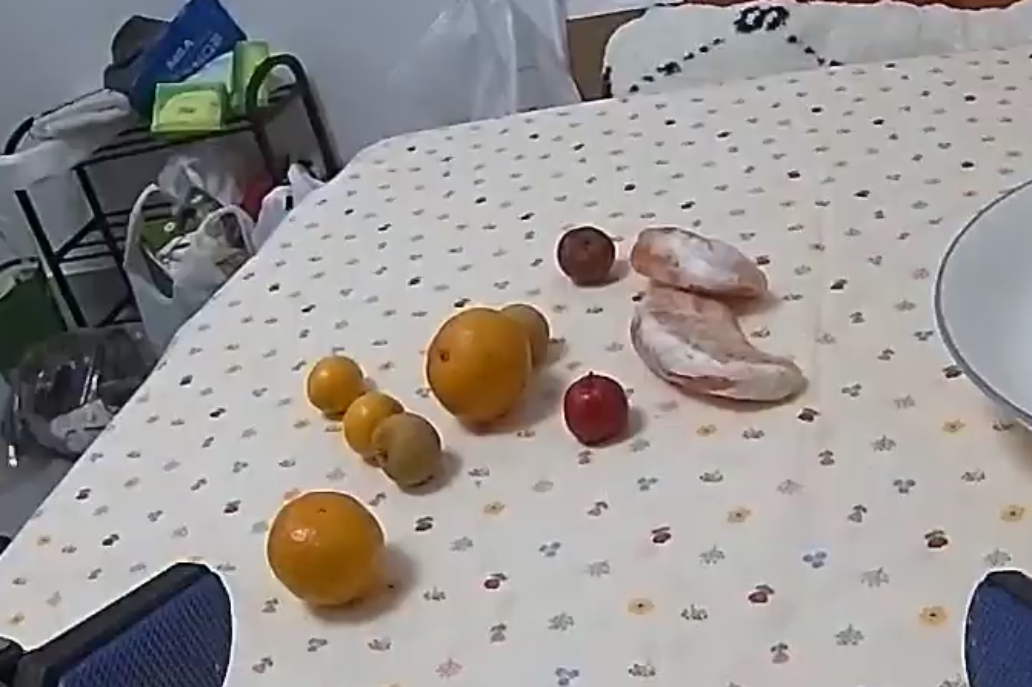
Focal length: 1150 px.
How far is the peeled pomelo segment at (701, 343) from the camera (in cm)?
44.6
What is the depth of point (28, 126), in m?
2.139
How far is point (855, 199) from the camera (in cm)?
53.9
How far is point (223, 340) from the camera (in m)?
0.571
